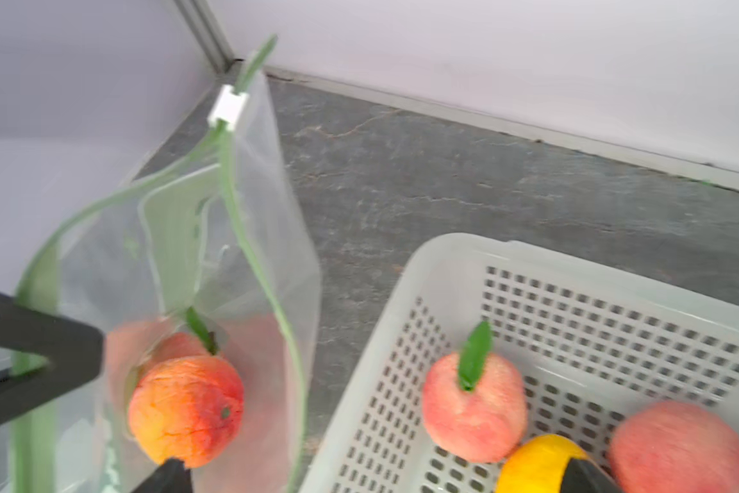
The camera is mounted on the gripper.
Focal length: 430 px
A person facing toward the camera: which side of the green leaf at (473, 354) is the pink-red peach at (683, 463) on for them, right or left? left
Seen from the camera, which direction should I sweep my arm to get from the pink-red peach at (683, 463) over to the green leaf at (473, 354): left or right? left
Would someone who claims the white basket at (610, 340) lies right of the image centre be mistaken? no
